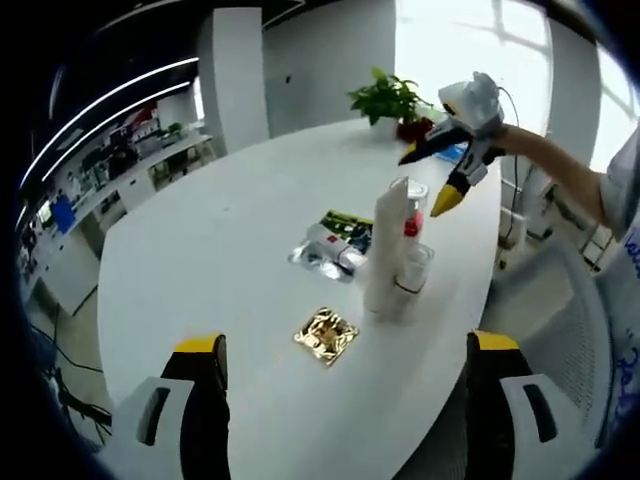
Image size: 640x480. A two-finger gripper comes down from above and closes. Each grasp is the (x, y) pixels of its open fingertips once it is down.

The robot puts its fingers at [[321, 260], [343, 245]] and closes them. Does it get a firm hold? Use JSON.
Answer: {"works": true}

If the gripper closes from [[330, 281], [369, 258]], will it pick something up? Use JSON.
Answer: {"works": false, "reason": "off_balance"}

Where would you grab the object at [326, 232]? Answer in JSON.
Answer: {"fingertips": [[317, 266], [356, 246]]}

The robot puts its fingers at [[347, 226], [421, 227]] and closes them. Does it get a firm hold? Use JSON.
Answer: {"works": true}

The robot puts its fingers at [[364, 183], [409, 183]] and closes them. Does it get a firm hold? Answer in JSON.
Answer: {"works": false, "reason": "misses"}

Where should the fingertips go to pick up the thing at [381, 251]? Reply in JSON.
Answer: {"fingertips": [[369, 203], [430, 218]]}

